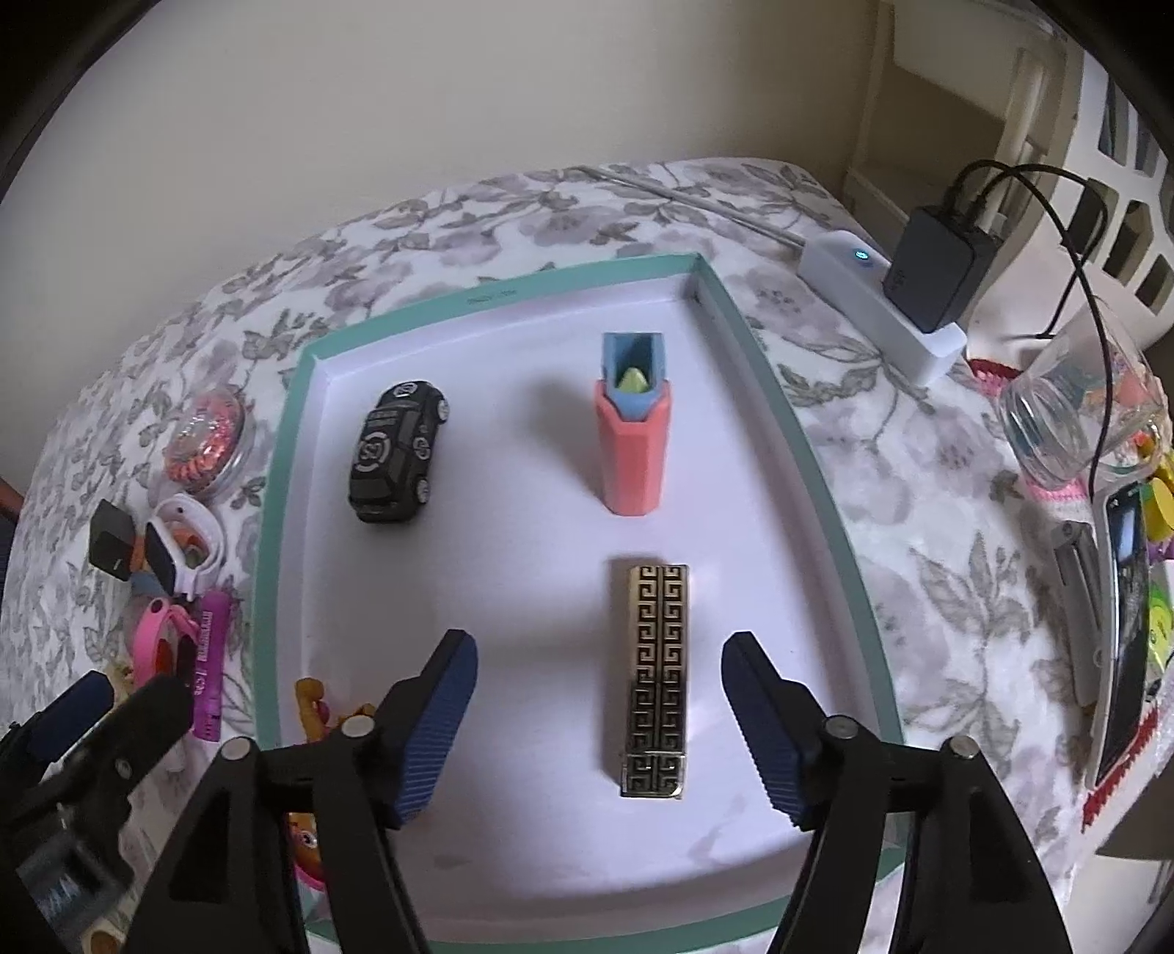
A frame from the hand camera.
Question: If the gripper ignored the item closer to the image's top edge, which of the patterned bar or the car would it pick?
Answer: the patterned bar

Question: If the image were spun a whole turn in its own plane, would the car lie to the right or left of the patterned bar?
Answer: left

Question: Suppose the patterned bar is moved to where the car now sits. Which way does it go in the image, right or left?
Answer: left

